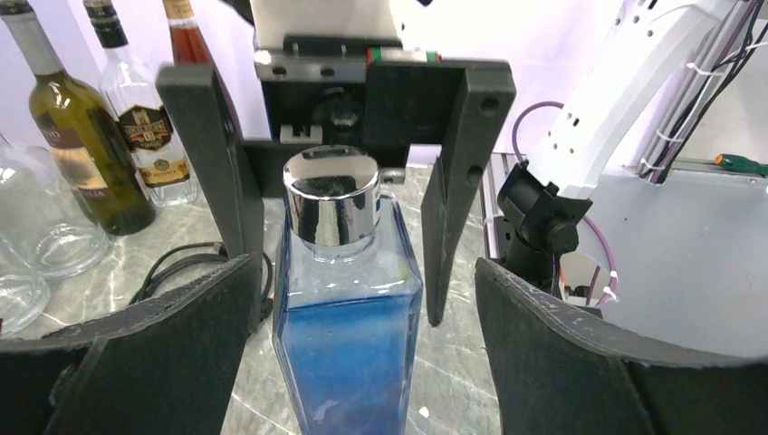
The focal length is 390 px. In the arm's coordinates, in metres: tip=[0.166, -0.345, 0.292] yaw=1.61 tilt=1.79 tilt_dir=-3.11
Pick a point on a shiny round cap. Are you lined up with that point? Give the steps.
Shiny round cap: pixel (331, 172)
Going straight down, the gripper lands at: (367, 265)
Offset right in the image ≈ -0.011 m
Offset up in the image ≈ 0.013 m
Image right, in the arm's axes = (cos(yaw), sin(yaw)) = (cos(1.61), sin(1.61)) = (-0.039, 0.999)
Image up, in the arm's axes = (-sin(yaw), cos(yaw)) = (-0.999, -0.039)
Move = offset right × image right + offset up × image up = -0.011 × (-0.039, 0.999) + 0.013 × (-0.999, -0.039) = (-0.013, -0.011) m
New position = tip + move = (0.166, -0.345) + (-0.013, -0.011) = (0.153, -0.356) m
Distance to move = √((-0.013)² + (-0.011)²) = 0.017 m
Lined up (within 0.02 m)? 0.017 < 0.02, so yes
